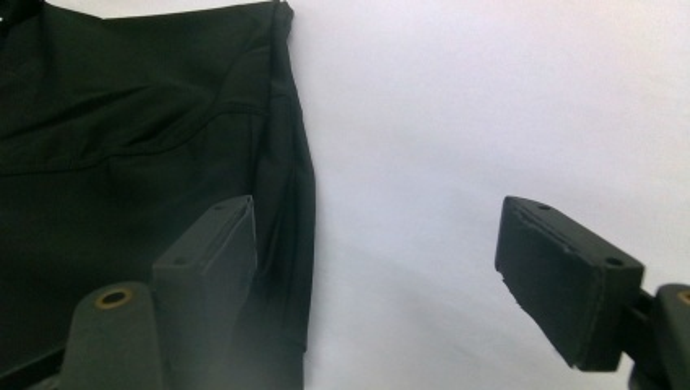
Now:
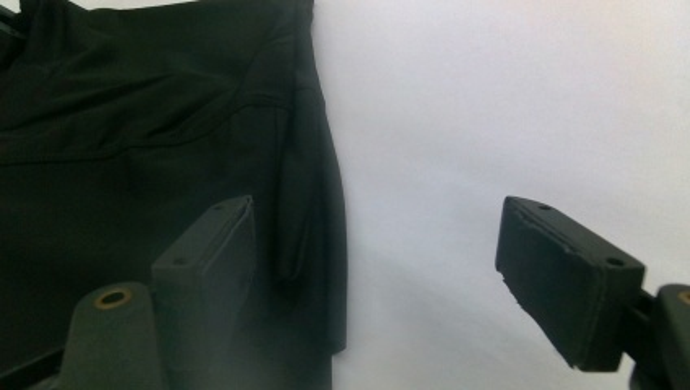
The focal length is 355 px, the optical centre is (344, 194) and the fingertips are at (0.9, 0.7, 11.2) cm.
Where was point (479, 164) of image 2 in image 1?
[465, 166]
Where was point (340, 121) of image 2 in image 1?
[317, 125]
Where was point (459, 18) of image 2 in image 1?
[436, 26]
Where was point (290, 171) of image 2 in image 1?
[268, 177]
